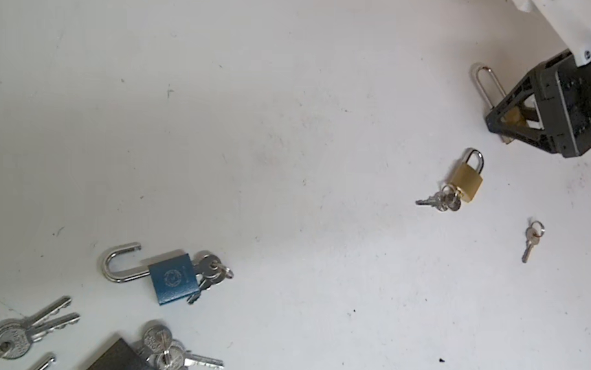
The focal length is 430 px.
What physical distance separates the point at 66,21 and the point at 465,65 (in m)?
0.320

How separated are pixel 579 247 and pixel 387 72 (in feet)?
0.798

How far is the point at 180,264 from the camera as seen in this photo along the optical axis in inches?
11.23

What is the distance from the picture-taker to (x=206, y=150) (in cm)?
32.3

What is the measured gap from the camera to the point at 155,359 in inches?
10.72

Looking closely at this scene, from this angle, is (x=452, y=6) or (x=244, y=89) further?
(x=452, y=6)

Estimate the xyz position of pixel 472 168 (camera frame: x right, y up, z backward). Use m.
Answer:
(0.156, 0.013, -0.361)

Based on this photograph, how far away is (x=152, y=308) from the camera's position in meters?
0.284

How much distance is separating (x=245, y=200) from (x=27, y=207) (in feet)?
0.409

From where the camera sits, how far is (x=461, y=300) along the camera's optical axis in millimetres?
331

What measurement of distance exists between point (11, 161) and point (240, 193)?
0.131 m

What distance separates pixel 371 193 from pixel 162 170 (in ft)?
0.495

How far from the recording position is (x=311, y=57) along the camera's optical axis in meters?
0.366

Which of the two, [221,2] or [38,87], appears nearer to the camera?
[38,87]

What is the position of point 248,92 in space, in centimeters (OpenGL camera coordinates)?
(-3.1, 6.3, -34.4)

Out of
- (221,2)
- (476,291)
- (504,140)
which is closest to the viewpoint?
(476,291)

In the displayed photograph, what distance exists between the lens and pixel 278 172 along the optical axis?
33.0cm

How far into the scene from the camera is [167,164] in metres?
0.314

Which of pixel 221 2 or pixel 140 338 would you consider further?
pixel 221 2

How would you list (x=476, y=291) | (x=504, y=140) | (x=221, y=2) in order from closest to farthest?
(x=476, y=291)
(x=221, y=2)
(x=504, y=140)

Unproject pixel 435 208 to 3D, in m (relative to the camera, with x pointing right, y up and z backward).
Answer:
(0.120, -0.019, -0.351)

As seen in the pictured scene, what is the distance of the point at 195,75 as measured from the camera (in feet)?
1.110

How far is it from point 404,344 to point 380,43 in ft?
0.794
